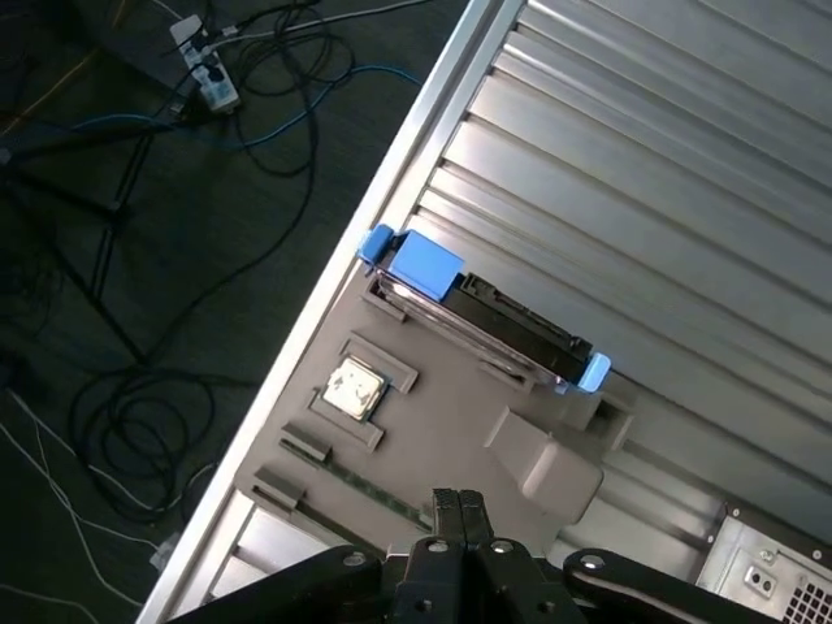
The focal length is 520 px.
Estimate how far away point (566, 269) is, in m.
0.38
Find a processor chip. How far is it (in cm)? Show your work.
Location: (354, 389)
Endpoints: (331, 374), (376, 401)
Span in the image = √((376 − 331)² + (401 − 374)²) = 52 px
Physical span ≈ 3.6 cm
Distance from the camera = focal length × physical span ÷ span in the image = 520 × 3.6 ÷ 52 = 36.0 cm
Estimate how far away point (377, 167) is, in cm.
120.8
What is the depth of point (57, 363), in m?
1.20
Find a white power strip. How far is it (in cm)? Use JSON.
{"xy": [221, 94], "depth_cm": 119.5}
